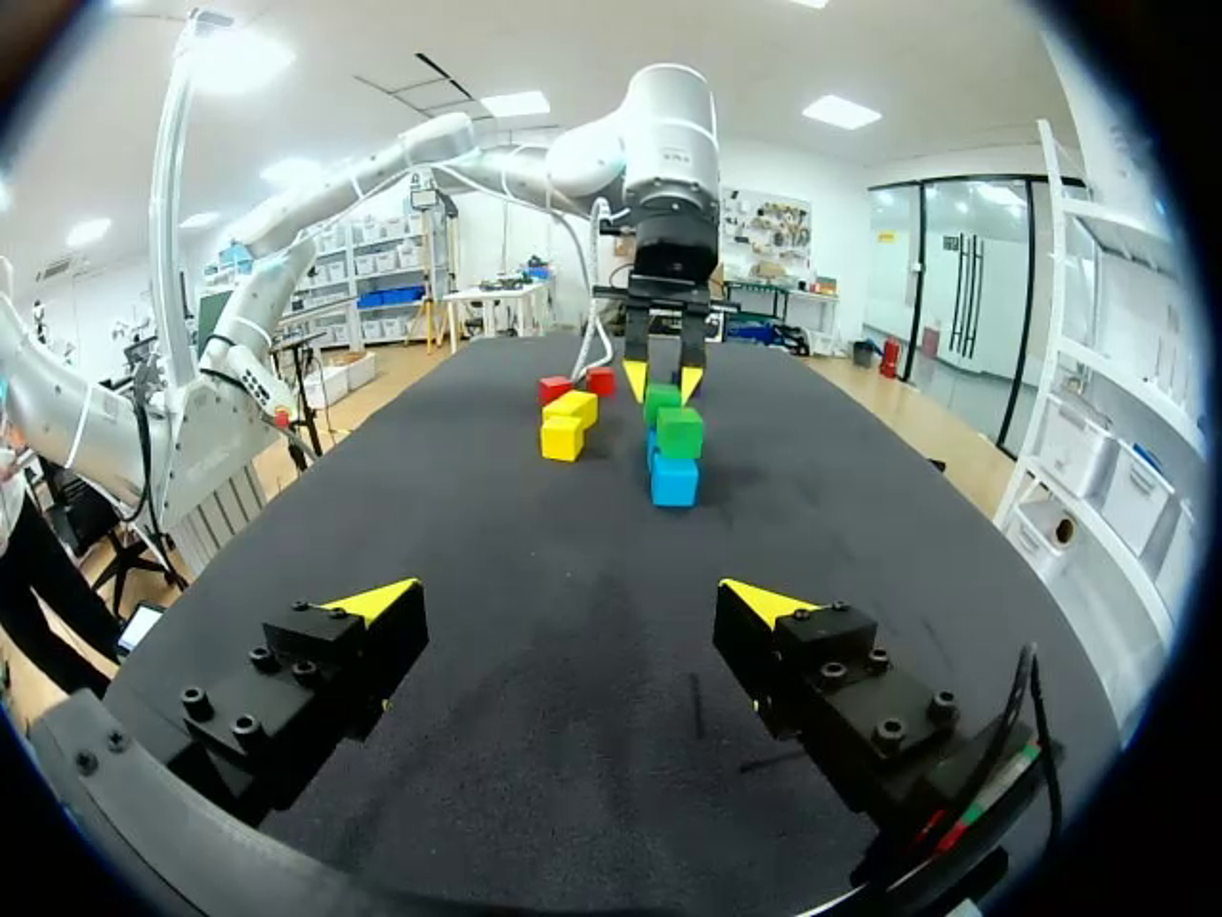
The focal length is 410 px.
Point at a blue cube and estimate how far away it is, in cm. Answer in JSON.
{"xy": [676, 476], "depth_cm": 28.4}
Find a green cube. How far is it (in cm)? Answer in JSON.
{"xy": [680, 425], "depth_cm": 28.8}
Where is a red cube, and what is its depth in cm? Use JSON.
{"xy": [554, 386], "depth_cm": 45.9}
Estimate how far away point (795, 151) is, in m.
3.324
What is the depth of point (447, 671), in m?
0.165
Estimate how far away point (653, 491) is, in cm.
29.6
